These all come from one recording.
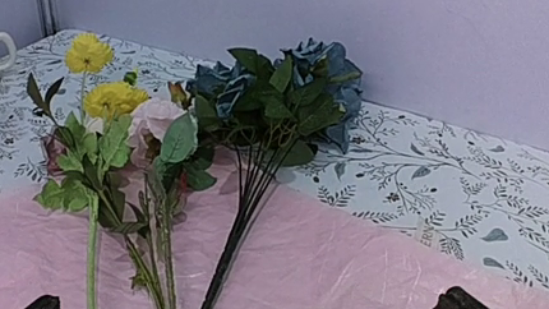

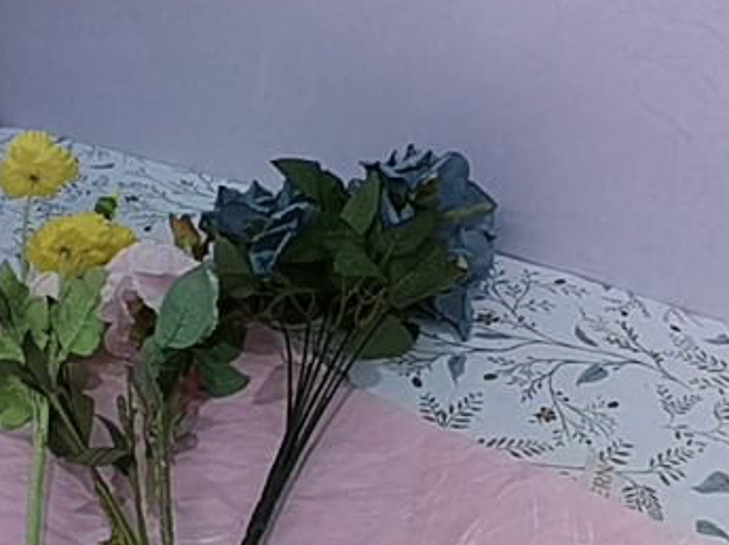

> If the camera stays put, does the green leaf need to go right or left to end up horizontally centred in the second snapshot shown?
right
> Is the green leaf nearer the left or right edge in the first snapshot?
left
